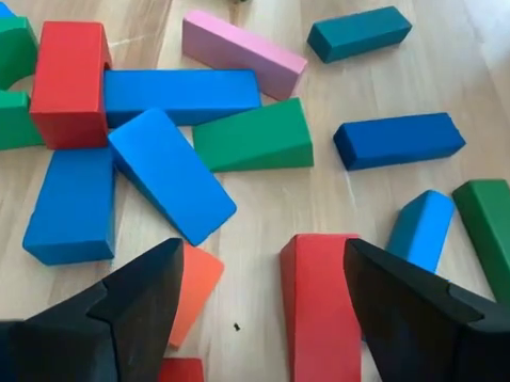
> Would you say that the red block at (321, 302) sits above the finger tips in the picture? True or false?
False.
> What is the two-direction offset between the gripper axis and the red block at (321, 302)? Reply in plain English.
Move 26 mm right and 37 mm down.
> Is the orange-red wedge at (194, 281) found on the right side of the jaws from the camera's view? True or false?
False
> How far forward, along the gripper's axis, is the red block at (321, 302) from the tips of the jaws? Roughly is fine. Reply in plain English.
About 20 mm along the axis.
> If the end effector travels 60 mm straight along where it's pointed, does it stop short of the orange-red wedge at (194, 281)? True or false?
False
